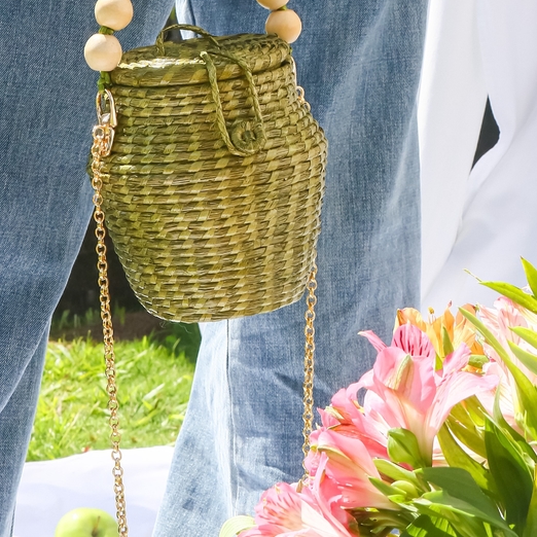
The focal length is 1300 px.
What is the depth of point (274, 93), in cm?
83.3
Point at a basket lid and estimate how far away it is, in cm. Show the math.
Position in the image: (194, 65)
Opposite edges: (110, 73), (289, 48)
Span in the image = √((289 − 110)² + (73 − 48)²) = 181 px
Physical span ≈ 11.4 cm
Depth = focal length × physical span ÷ span in the image = 1300 × 11.4 ÷ 181 = 81.9 cm
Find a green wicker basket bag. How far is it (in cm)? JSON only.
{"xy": [205, 143], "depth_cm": 79.9}
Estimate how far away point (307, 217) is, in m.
0.85
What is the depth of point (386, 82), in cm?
110.8
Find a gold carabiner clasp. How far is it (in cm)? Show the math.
Position in the image: (105, 121)
Opposite edges: (104, 156), (106, 88)
Span in the image = √((106 − 104)² + (156 − 88)²) = 68 px
Physical span ≈ 4.3 cm
Depth = focal length × physical span ÷ span in the image = 1300 × 4.3 ÷ 68 = 82.2 cm
